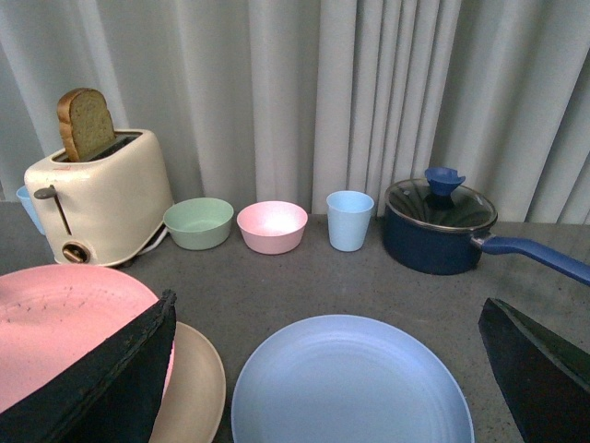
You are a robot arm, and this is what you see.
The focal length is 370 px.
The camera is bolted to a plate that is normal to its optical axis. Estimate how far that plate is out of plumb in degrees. 31°
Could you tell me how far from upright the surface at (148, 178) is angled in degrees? 5°
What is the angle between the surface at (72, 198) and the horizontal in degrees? 86°
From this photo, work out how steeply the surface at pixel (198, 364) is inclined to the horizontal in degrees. 30°
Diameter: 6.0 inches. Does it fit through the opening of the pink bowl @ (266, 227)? nope
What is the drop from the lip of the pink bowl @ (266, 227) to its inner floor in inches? 1.6 inches
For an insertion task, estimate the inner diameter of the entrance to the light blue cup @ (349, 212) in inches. 2.7 inches
